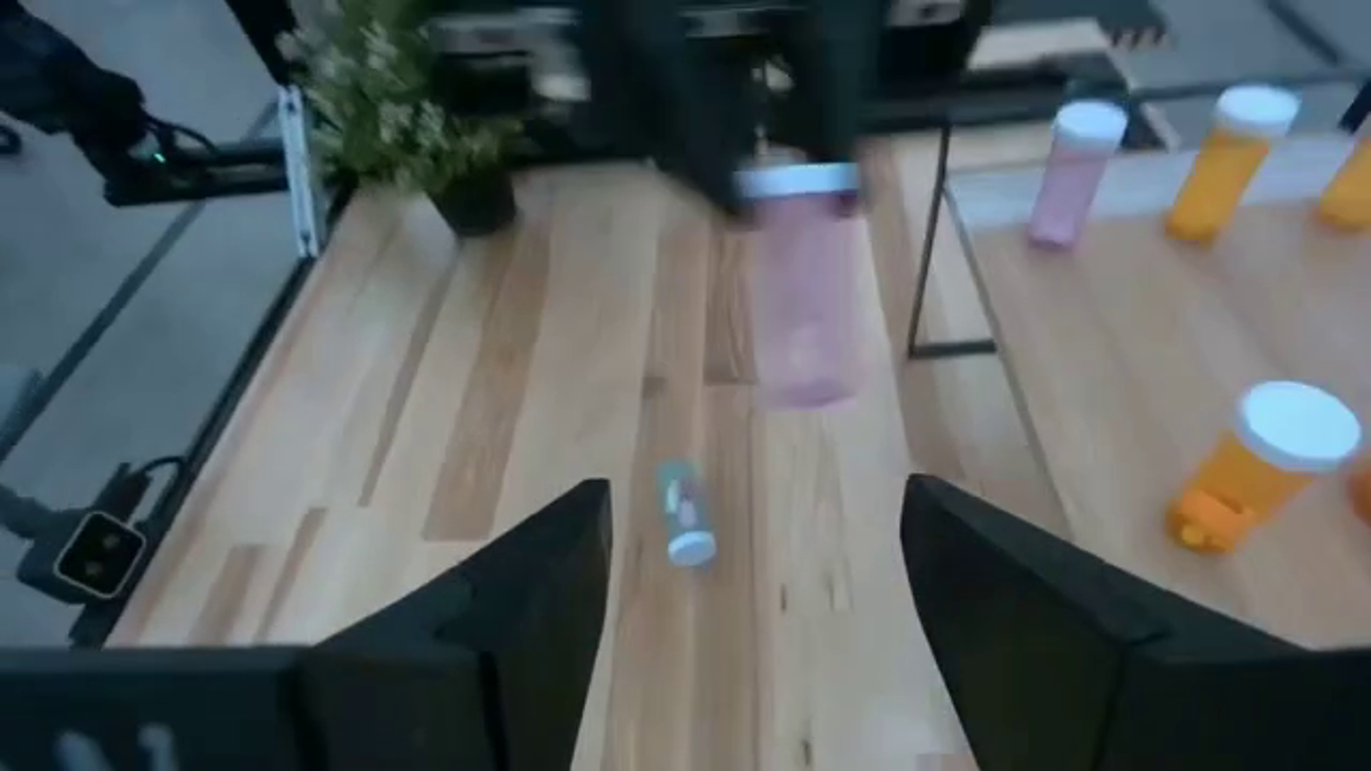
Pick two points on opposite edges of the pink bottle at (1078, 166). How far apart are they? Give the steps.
Actual size ≈ 6.3 cm
Opposite edges: (1059, 247), (1095, 101)
Size in pixels = √((1095 − 1059)² + (247 − 101)²) = 150 px
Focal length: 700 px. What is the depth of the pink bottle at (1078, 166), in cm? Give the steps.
Distance = focal length × actual size / size in pixels = 700 × 6.3 / 150 = 29.4 cm
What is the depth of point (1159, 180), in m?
0.345
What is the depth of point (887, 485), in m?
0.425
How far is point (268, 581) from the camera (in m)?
0.435
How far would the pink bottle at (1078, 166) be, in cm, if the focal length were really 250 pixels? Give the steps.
Distance = focal length × actual size / size in pixels = 250 × 6.3 / 150 = 10.5 cm
